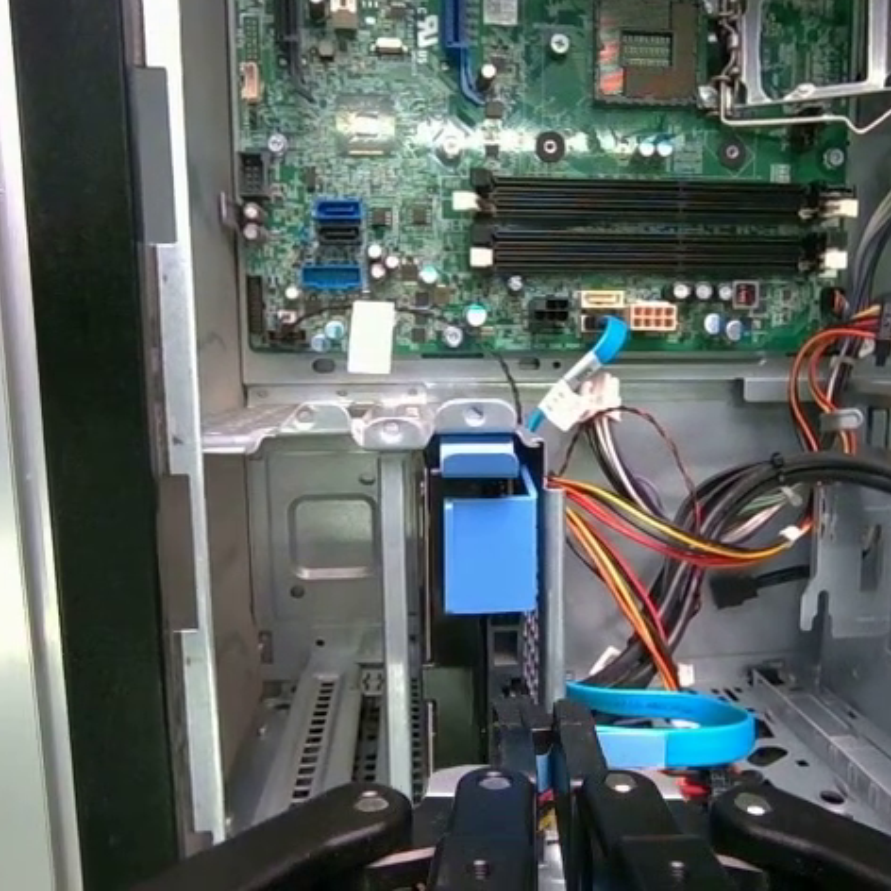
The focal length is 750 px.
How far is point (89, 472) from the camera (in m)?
0.139
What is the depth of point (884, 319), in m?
0.280
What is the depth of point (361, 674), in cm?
31.2
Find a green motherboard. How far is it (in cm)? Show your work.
Position in the image: (497, 159)
Endpoints: (236, 169), (844, 169)
Apparent span = 844 - 236 = 608 px
Physical span ≈ 24.5 cm
Depth = focal length × physical span / apparent span = 750 × 24.5 / 608 = 30.2 cm
